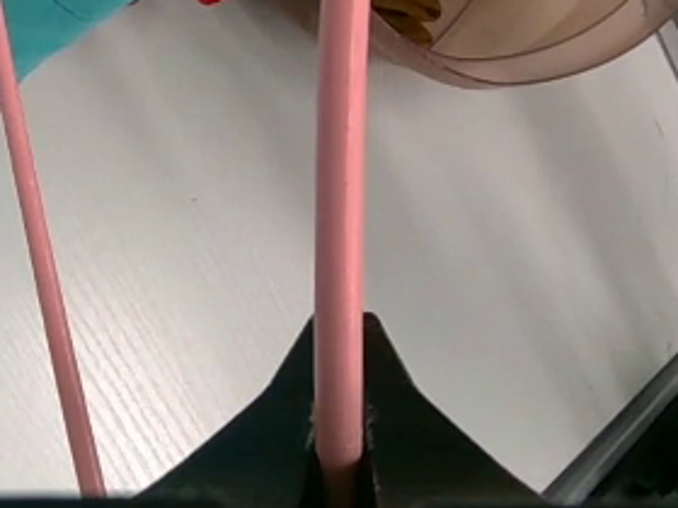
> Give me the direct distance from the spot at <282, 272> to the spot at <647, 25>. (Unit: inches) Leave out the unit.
9
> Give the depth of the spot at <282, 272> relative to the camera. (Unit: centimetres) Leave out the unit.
48
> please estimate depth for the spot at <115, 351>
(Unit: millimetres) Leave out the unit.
421
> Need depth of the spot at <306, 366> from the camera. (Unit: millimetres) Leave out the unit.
123
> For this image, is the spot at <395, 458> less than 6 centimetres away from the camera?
no
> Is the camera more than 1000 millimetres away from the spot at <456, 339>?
no
